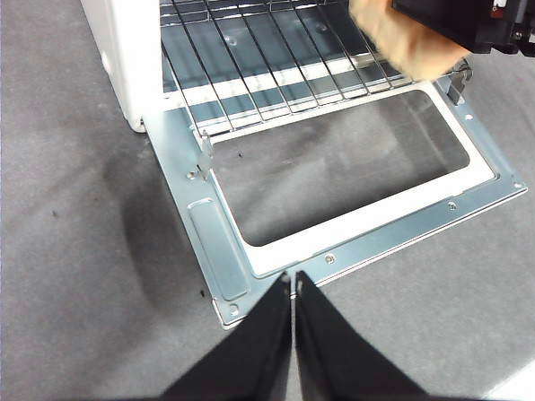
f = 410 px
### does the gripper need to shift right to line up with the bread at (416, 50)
yep

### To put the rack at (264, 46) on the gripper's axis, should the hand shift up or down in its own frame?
Move the gripper up.

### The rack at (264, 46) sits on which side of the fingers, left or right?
Left, that's it.

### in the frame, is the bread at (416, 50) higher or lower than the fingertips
In the frame, the bread at (416, 50) appears higher than the fingertips.

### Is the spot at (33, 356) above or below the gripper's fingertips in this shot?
The spot at (33, 356) appears below the gripper's fingertips in the shot.

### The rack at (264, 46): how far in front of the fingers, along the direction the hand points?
28.7 cm.

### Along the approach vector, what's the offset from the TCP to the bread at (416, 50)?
The bread at (416, 50) is 20.2 cm ahead.

